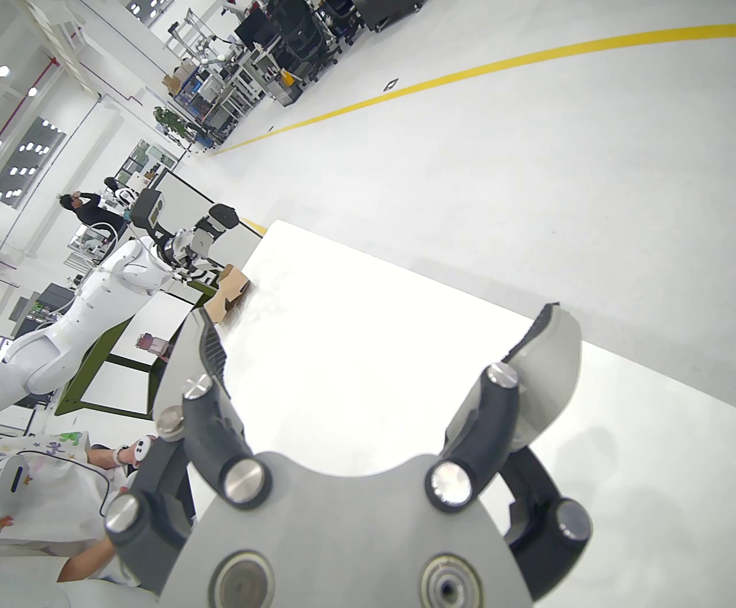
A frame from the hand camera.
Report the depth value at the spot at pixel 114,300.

It's about 54.9 cm away.

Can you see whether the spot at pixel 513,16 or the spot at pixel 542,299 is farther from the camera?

It's the spot at pixel 513,16.

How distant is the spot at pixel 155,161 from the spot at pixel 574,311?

Around 729.8 cm, point to point.

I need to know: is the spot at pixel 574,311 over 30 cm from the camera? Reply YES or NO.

YES

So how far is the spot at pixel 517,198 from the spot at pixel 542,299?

~45.4 cm

